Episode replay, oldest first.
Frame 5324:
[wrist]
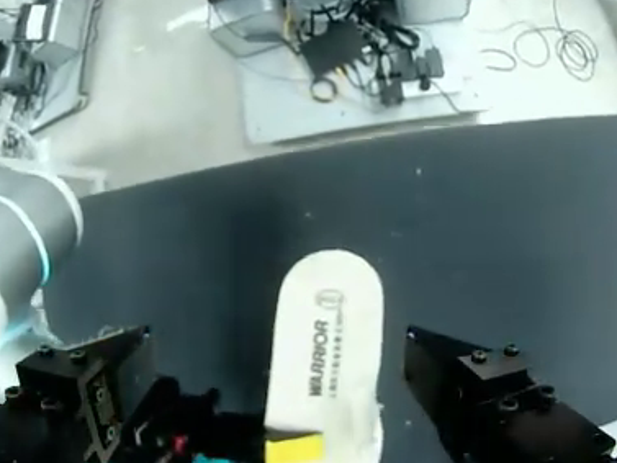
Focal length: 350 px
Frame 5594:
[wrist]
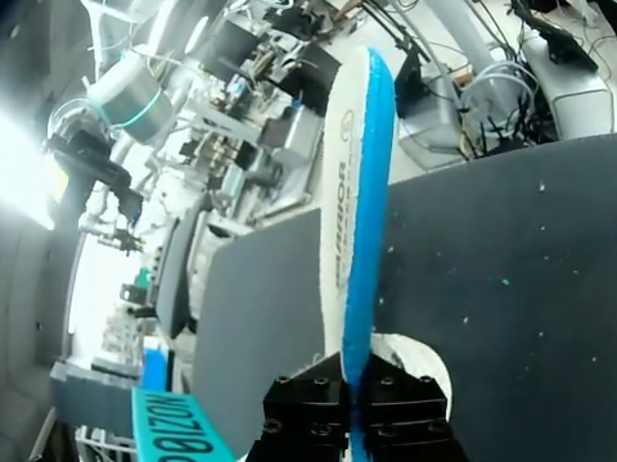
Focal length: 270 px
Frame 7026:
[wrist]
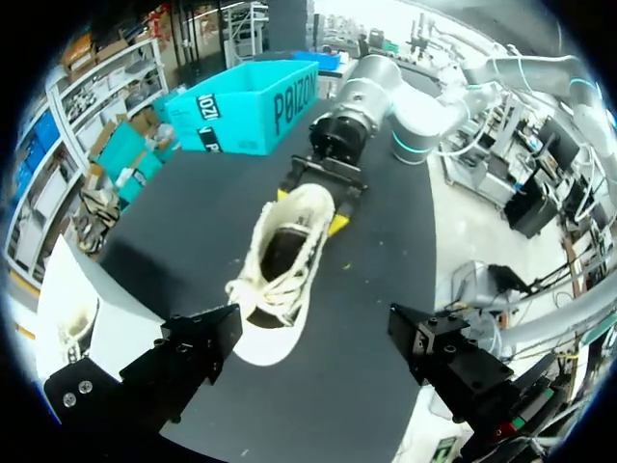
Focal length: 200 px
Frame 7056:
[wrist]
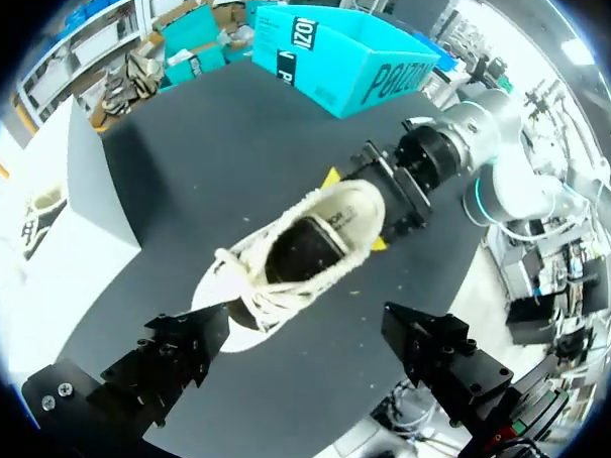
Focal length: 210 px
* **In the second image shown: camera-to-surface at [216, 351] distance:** 46 centimetres
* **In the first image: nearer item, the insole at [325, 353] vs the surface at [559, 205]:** the insole at [325, 353]
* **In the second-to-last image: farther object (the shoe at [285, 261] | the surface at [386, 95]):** the surface at [386, 95]
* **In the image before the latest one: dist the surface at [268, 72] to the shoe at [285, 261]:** 72 centimetres
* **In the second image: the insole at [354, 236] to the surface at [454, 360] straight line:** 12 centimetres
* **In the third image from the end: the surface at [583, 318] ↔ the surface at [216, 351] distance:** 53 centimetres
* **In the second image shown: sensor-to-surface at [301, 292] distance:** 29 centimetres
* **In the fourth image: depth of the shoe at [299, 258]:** 19 centimetres
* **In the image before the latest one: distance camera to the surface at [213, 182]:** 38 centimetres
